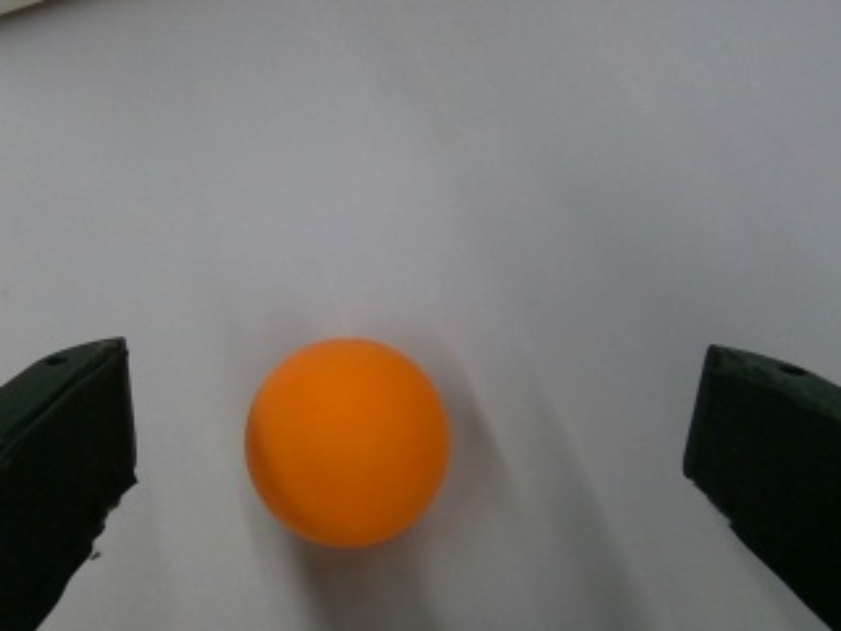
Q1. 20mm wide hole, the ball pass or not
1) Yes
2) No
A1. 2

